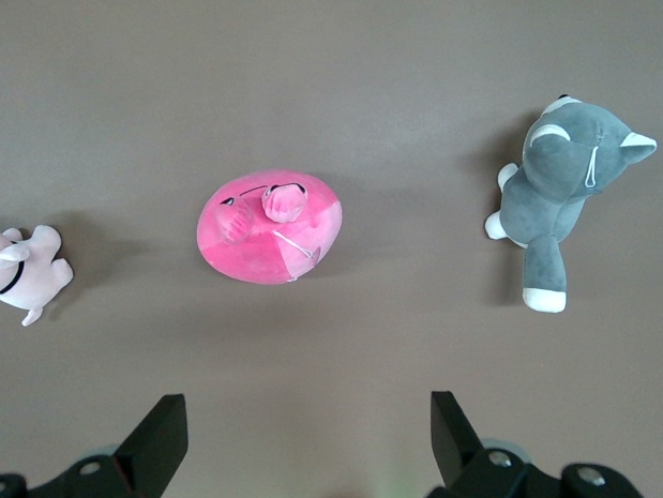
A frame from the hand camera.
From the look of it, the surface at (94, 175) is 61.6 centimetres from the camera.
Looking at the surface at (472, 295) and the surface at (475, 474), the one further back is the surface at (472, 295).
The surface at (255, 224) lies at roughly 47.0 centimetres from the camera.
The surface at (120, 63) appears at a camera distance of 59.1 centimetres.
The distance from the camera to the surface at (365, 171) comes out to 61.2 centimetres.
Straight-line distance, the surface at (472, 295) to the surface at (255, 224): 36.2 centimetres.
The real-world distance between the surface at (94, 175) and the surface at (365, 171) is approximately 40.2 centimetres.
